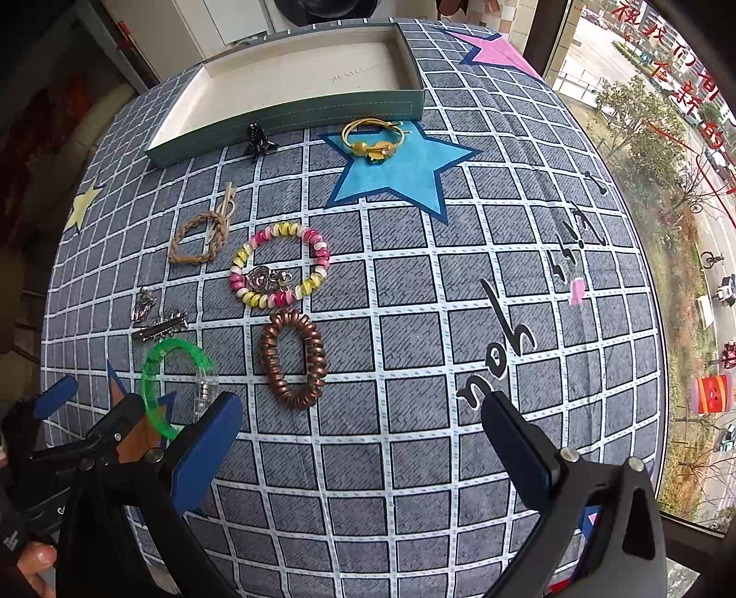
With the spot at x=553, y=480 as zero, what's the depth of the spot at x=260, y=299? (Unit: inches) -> The depth offset of the spot at x=260, y=299 relative to the spot at x=553, y=480 is 4.9 inches.
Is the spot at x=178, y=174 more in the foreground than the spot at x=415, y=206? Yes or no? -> no
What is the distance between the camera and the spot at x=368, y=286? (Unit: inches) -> The depth of the spot at x=368, y=286 is 7.2 inches.
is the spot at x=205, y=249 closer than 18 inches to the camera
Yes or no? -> yes
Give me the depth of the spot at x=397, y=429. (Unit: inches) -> The range from the camera to the spot at x=397, y=429 is 6.4 inches.
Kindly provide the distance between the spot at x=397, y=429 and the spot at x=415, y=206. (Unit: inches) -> Taking depth into account, the spot at x=397, y=429 and the spot at x=415, y=206 are 5.9 inches apart.
